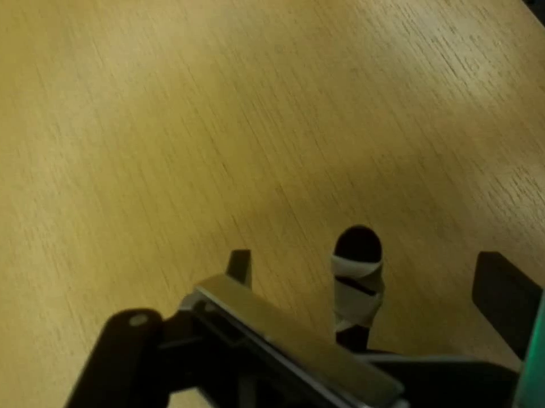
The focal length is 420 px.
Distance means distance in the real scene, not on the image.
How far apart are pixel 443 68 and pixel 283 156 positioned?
110 millimetres

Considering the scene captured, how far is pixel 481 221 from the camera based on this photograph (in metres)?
0.229

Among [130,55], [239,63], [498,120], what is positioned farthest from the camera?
[130,55]

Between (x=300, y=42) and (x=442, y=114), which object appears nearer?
(x=442, y=114)

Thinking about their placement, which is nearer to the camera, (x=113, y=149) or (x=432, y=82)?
(x=432, y=82)

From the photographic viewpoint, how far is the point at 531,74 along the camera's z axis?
0.237 meters

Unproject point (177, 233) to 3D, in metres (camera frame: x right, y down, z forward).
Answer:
(-0.062, 0.019, 0.272)

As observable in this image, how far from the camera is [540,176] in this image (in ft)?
0.742

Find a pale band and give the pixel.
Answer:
(356, 301)

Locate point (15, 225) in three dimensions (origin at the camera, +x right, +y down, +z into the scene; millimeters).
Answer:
(-184, 15, 304)

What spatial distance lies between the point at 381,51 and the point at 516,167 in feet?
0.349

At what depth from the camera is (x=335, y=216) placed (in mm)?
250

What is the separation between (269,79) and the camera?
27.6cm

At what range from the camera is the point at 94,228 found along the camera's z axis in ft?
0.943

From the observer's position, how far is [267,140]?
10.59 inches

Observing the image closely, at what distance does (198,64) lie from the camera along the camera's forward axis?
0.291 metres

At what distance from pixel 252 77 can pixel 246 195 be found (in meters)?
0.081

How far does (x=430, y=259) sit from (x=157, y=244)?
6.67 inches
